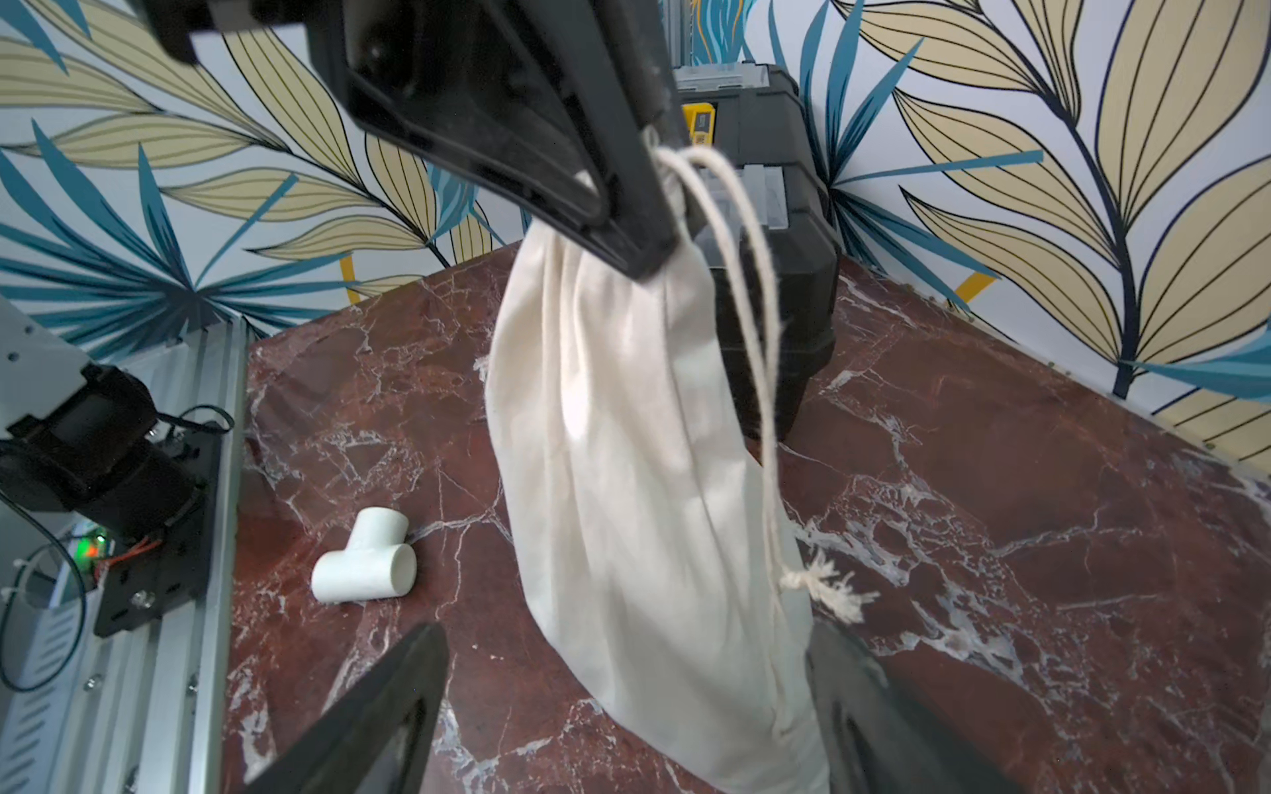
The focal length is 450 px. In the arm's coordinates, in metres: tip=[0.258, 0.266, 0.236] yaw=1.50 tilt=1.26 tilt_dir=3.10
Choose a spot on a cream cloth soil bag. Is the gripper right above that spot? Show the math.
Cream cloth soil bag: at (646, 538)
Going straight down, the gripper lands at: (653, 788)
Error right in the image ≈ 0.004 m
Error up in the image ≈ 0.028 m
Image right, in the arm's axes = (cos(yaw), sin(yaw)) = (cos(1.50), sin(1.50)) = (0.071, 0.997)
Image up, in the arm's axes = (-sin(yaw), cos(yaw)) = (-0.997, 0.071)
Move = error right × image right + error up × image up = 0.004 × (0.071, 0.997) + 0.028 × (-0.997, 0.071) = (-0.028, 0.006) m
New position = tip + move = (0.258, 0.266) + (-0.028, 0.006) = (0.230, 0.272) m
Length of the move = √((-0.028)² + 0.006²) = 0.029 m
Lined up (within 0.02 m)? 0.029 ≥ 0.02, so no
